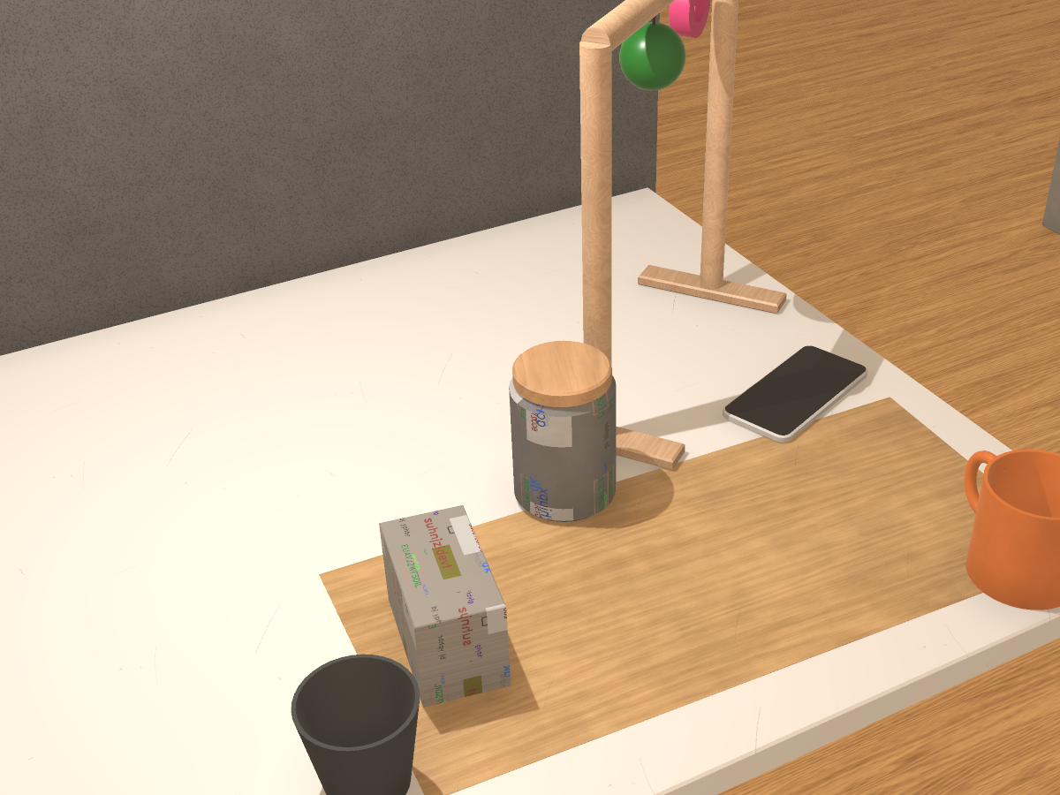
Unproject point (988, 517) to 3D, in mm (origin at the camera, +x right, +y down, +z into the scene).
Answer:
(352, 92, 1020)

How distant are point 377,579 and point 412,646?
14.1 centimetres

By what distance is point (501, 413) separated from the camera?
127.7 cm

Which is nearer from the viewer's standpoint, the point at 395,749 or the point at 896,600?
the point at 395,749

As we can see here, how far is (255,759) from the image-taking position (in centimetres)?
93.7

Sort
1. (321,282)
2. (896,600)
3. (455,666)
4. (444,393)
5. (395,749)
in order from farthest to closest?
1. (321,282)
2. (444,393)
3. (896,600)
4. (455,666)
5. (395,749)

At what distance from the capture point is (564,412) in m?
1.071

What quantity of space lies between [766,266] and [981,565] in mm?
2116

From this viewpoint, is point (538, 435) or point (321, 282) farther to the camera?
point (321, 282)

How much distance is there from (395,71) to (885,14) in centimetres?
349.5

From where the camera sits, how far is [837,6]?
15.105ft

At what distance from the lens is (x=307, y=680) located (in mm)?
889

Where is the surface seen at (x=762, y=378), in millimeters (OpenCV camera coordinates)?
(227, -19, 1297)

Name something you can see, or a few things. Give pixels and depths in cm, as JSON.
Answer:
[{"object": "phone", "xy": [795, 393], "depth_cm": 127.4}, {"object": "box", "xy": [445, 605], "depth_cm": 94.3}]

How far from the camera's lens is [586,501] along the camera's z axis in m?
1.124

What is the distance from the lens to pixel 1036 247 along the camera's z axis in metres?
3.134

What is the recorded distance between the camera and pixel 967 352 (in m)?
2.773

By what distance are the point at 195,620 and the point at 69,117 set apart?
54.9 centimetres
